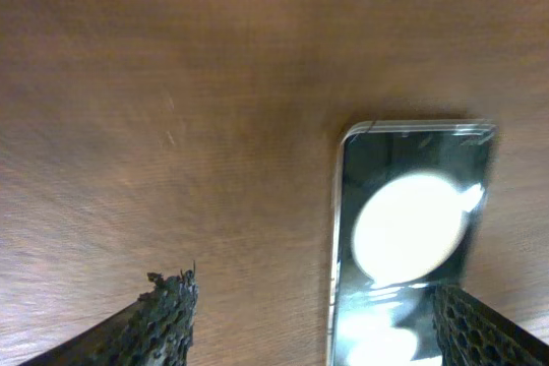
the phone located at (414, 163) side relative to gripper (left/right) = Right.
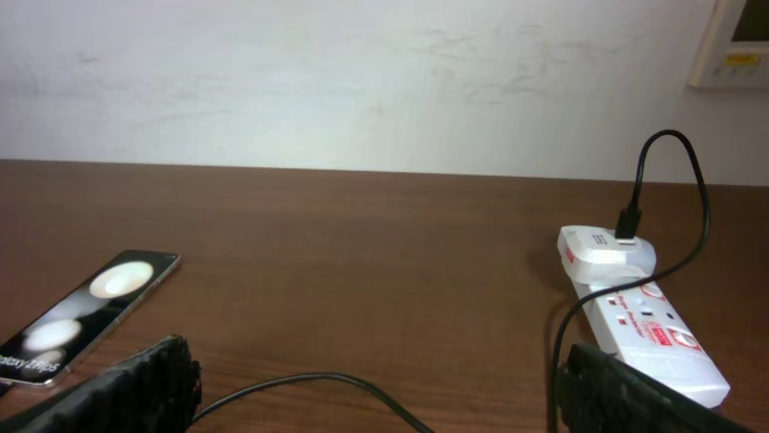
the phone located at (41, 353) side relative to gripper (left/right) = Left.
